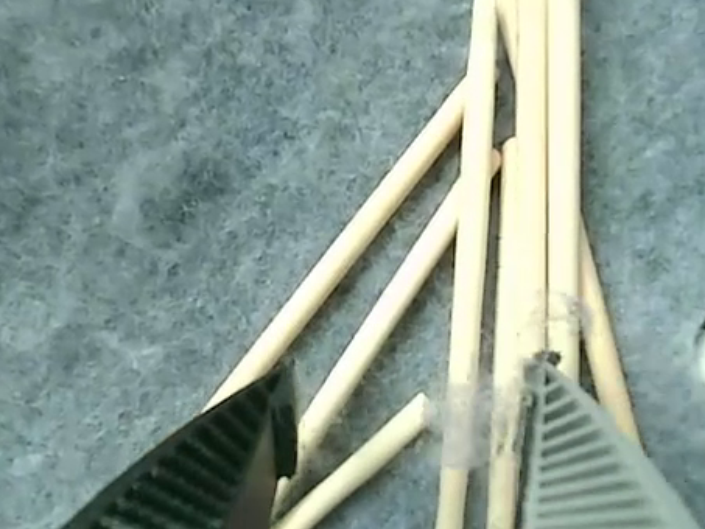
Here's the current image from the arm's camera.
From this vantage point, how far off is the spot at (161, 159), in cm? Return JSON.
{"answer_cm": 14}
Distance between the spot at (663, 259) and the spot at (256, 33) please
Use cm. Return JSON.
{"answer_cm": 10}
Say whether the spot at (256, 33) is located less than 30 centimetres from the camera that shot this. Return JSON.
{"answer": true}
